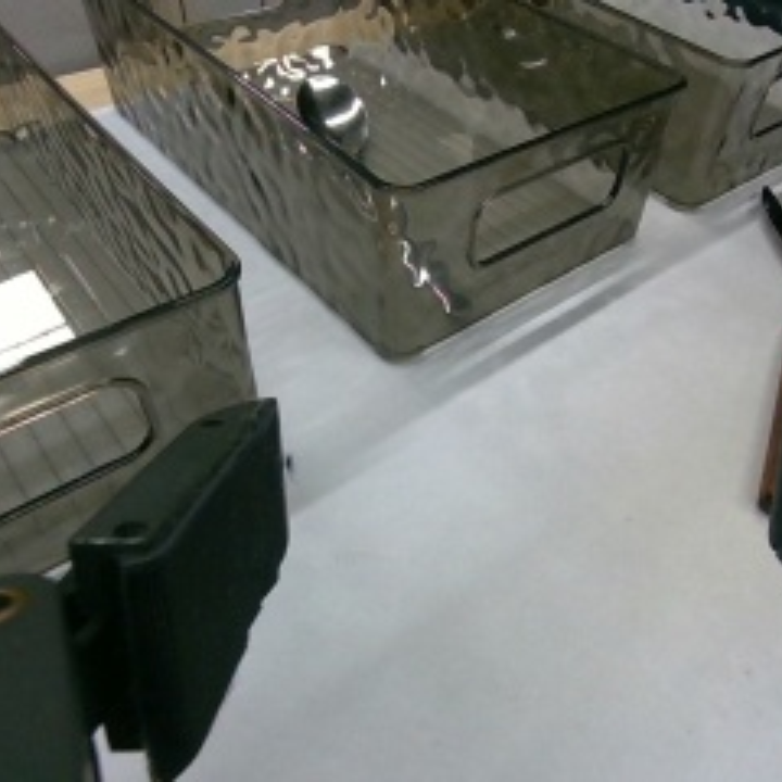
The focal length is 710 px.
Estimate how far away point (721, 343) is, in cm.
29.5
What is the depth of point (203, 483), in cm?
7.2
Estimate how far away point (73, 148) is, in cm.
26.2
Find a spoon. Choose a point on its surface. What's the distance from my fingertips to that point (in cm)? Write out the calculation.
Where the fingertips would meet: at (535, 438), depth ≈ 11.4 cm
Spoon: at (333, 115), depth ≈ 35.5 cm
Forward = object depth - fingertip depth = 35.5 - 11.4 = 24.1 cm
Right of the fingertips ≈ -8.1 cm
Down from the fingertips ≈ -14.6 cm
Total distance = √(forward² + right² + down²) = √(24.1² + (-8.1)² + (-14.6)²) = 29.3 cm
